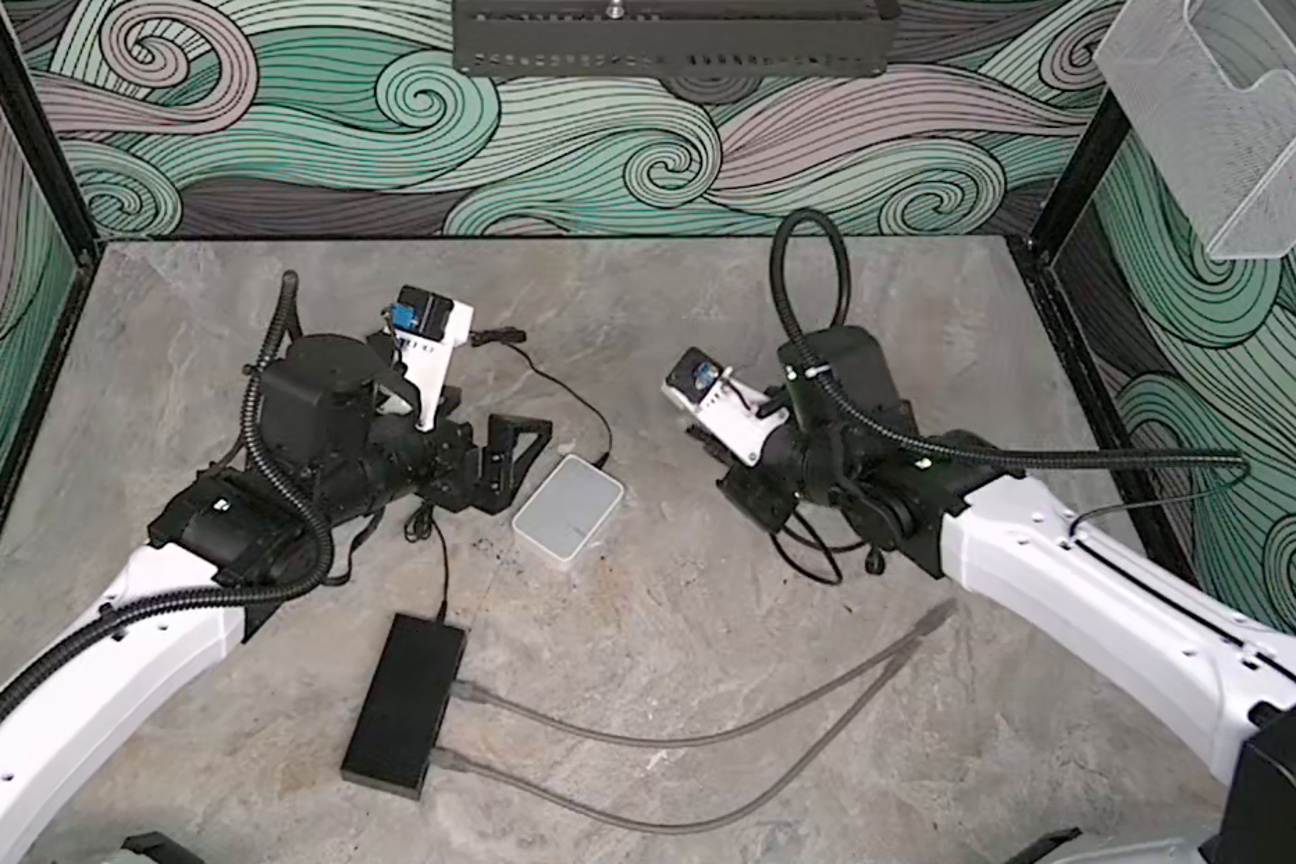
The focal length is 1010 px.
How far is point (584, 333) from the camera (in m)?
1.163
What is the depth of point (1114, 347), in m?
1.165
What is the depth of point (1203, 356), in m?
1.019
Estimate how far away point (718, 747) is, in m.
0.855
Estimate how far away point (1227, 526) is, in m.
0.981
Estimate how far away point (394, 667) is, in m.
0.884
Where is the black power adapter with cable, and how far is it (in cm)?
(419, 526), 98.5 cm
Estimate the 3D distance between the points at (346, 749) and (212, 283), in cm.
59.2
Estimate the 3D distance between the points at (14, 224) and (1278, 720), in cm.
117.0
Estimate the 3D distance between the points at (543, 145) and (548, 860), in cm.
74.0
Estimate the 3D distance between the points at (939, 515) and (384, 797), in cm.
51.4
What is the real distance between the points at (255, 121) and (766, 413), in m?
0.714
